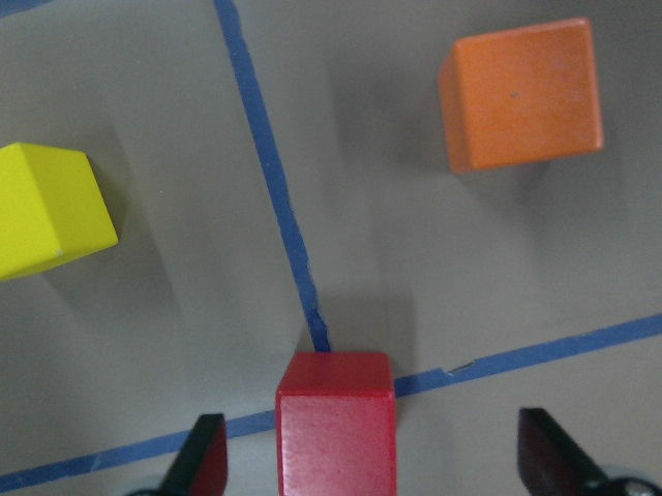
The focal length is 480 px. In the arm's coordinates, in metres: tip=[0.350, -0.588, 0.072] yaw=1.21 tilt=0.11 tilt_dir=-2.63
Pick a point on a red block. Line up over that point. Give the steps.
Red block: pixel (334, 397)
Where the gripper would land: (369, 378)
Error right in the image ≈ -0.014 m
Error up in the image ≈ -0.005 m
Image right, in the arm's axes = (cos(yaw), sin(yaw)) = (cos(1.21), sin(1.21)) = (0.353, 0.936)
Image up, in the arm's axes = (-sin(yaw), cos(yaw)) = (-0.936, 0.353)
Move = error right × image right + error up × image up = -0.014 × (0.353, 0.936) + (-0.005) × (-0.936, 0.353) = (0.000, -0.015) m
Target = tip + move = (0.350, -0.588) + (0.000, -0.015) = (0.350, -0.603) m
Distance to move = √(0.000² + (-0.015)²) = 0.015 m
Lined up already (within 0.02 m)? 0.015 < 0.02, so yes
